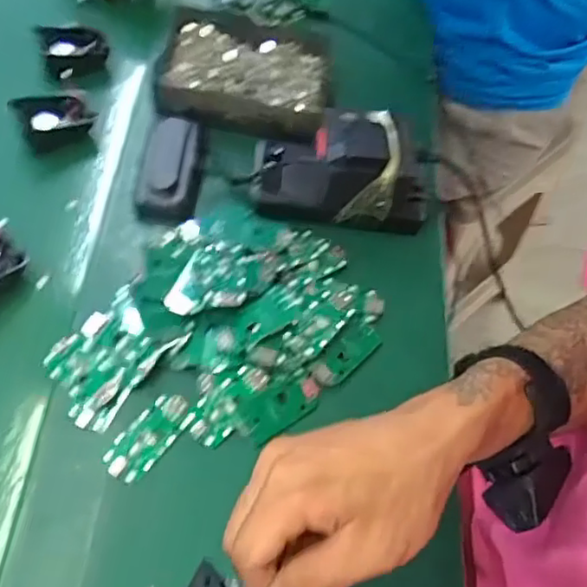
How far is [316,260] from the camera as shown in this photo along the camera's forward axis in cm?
52.6

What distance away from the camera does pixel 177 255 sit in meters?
0.51

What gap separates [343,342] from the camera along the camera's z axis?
492 mm

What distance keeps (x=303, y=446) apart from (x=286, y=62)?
17.82 inches

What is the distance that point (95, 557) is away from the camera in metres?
0.41

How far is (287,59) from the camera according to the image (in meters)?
0.63

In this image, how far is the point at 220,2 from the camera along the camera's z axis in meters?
0.69

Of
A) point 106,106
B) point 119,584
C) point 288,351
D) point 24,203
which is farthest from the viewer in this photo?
point 24,203

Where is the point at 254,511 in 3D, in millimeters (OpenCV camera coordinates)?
(-17, 97, 280)

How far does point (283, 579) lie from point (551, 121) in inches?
29.18

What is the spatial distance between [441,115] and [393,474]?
59.9 centimetres

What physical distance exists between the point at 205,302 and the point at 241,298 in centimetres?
2.7

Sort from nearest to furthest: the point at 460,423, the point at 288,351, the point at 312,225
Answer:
the point at 460,423
the point at 288,351
the point at 312,225

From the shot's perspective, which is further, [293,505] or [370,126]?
[370,126]

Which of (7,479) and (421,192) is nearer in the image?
(7,479)

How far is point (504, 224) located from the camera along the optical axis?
1.05 meters

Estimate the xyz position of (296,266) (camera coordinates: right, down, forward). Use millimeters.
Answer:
(2, -22, 514)

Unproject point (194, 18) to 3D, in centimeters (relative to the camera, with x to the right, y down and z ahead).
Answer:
(-9.8, -27.1, 61.8)

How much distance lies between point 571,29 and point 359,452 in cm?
66.5

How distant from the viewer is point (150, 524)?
42.2 cm

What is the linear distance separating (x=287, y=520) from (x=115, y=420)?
0.21 metres

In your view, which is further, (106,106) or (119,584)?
(106,106)

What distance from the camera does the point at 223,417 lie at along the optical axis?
44.9cm
